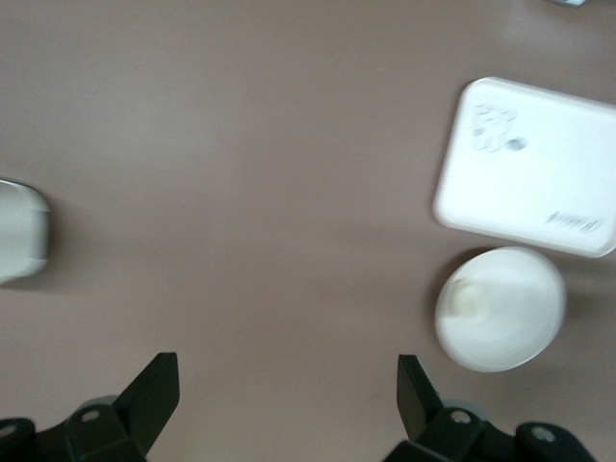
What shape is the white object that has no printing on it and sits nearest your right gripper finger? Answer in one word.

Round

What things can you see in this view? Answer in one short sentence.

I can see two black gripper fingers, a white rounded rectangular item with dark markings, a round white object, a pale object at the left edge and a bit of something at the top edge, all on a brownish-grey surface.

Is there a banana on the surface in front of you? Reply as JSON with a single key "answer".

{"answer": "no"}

Measured from the camera, is pixel (250, 36) farther than the point seen at (521, 322)?

no

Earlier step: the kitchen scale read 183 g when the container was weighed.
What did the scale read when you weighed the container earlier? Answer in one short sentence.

The scale read 183 g.

